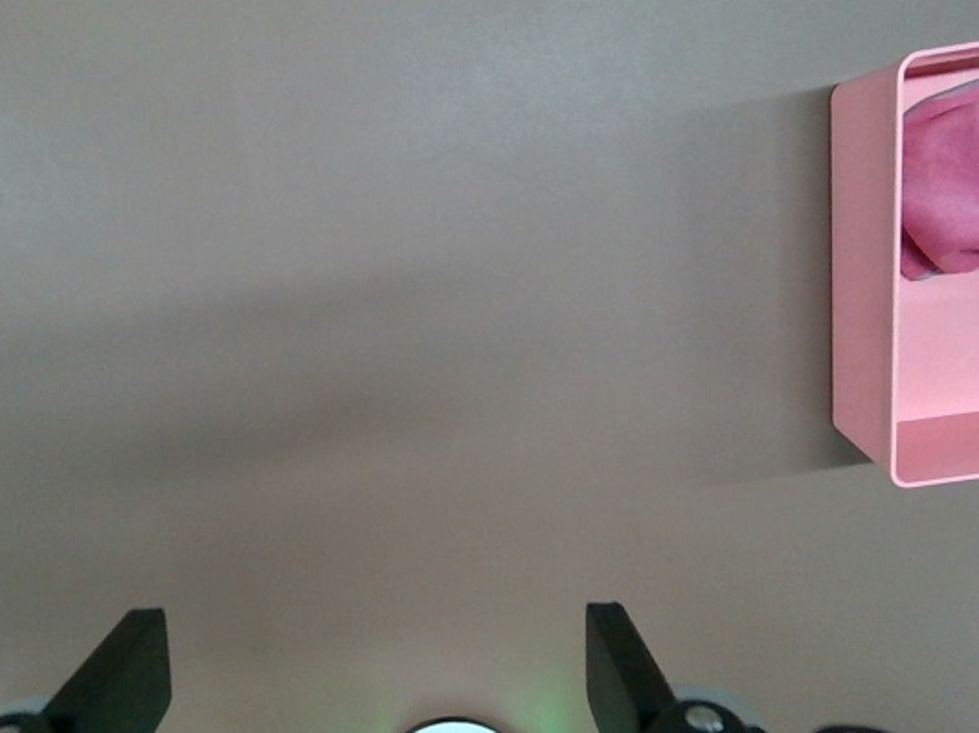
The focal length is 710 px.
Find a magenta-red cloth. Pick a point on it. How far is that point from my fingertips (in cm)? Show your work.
Where the fingertips would meet: at (379, 616), depth: about 16.4 cm
Magenta-red cloth: at (956, 217), depth: about 54.6 cm
Ahead = object depth - fingertip depth = 54.6 - 16.4 = 38.2 cm
Right of the fingertips: about 42.1 cm
Down from the fingertips: about -16.8 cm
Straight-line distance = sqrt(ahead^2 + right^2 + down^2) = sqrt(38.2^2 + 42.1^2 + (-16.8)^2) = 59.3 cm
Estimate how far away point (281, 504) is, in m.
0.662
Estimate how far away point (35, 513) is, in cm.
66.6
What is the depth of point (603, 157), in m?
0.585
